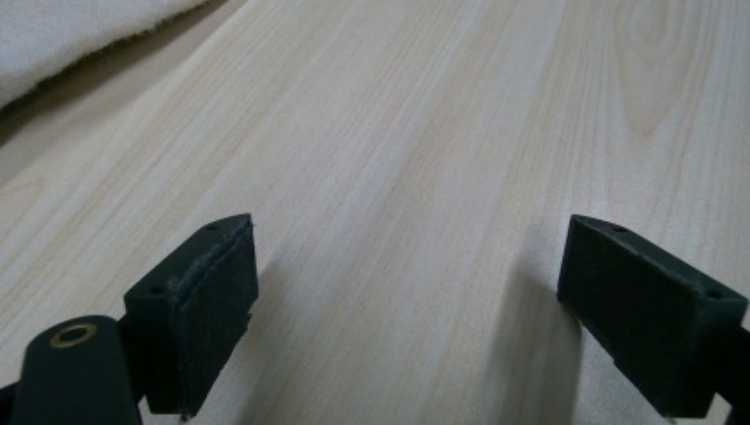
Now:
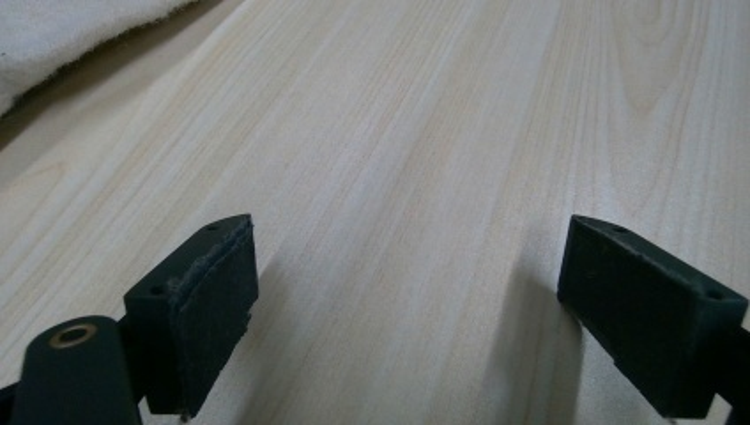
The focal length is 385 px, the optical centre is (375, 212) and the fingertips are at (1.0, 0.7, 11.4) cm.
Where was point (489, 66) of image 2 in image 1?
[485, 84]
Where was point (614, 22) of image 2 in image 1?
[617, 39]
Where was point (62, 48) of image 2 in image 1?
[43, 62]
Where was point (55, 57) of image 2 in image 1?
[35, 71]
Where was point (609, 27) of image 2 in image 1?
[611, 45]
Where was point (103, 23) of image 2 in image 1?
[86, 36]
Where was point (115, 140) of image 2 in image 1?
[97, 157]
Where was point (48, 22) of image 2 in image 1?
[29, 34]
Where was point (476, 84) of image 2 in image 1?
[471, 102]
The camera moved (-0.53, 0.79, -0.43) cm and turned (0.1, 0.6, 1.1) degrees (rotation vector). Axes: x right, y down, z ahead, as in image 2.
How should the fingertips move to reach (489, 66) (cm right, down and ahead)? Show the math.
Match in image 1: (485, 84)
Lens distortion: small
Corrected for the turn = (485, 84) rotated by (-0.1, -0.6, -1.1) degrees = (478, 83)
Parallax in y = 83 − 66 = 17 px
Pixels from centre = 83 − 212 = -129 px
Depth = (focal length × move down − pixels from centre × move ahead) ÷ parallax = (385 × 0.79 − (-129) × (-0.43)) ÷ 17 = (304.15 − 55.47) ÷ 17 = 248.68 ÷ 17 = 14.6 cm
Right of the camera = (x − centre x) × depth ÷ focal length = (489 − 375) × 14.6 ÷ 385 = 4.3 cm
Down from the camera = (y − centre y) × depth ÷ focal length = (66 − 212) × 14.6 ÷ 385 = -5.5 cm
Offset = (right, down, depth) − fingertips = (4.3, -5.5, 14.6) − (1.0, 0.7, 11.4) = (3.3, -6.2, 3.2) cm
Between the fingers? no
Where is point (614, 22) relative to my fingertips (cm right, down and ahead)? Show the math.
Match in image 1: (617, 39)
Lens distortion: small
Corrected for the turn = (617, 39) rotated by (-0.1, -0.6, -1.1) degrees = (608, 36)
Parallax in y = 36 − 22 = 14 px
Pixels from centre = 36 − 212 = -176 px
Depth = (focal length × move down − pixels from centre × move ahead) ÷ parallax = (385 × 0.79 − (-176) × (-0.43)) ÷ 14 = (304.15 − 75.68) ÷ 14 = 228.47 ÷ 14 = 16.3 cm
Right of the camera ≈ 10.3 cm
Down from the camera ≈ -8.2 cm
Offset = (right, down, depth) − fingertips = (10.3, -8.2, 16.3) − (1.0, 0.7, 11.4) = (9.3, -8.9, 4.9) cm
Between the fingers? no
